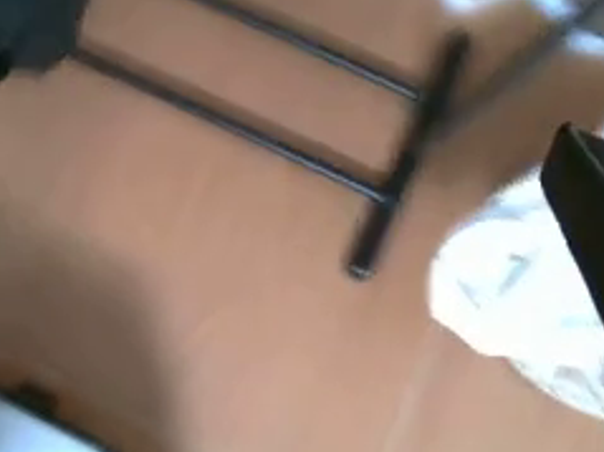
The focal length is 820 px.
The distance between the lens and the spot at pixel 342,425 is 1185 mm.
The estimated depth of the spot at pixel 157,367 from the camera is 1159 mm.
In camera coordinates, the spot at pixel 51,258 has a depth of 1158 mm.
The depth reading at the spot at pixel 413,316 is 1223 mm.
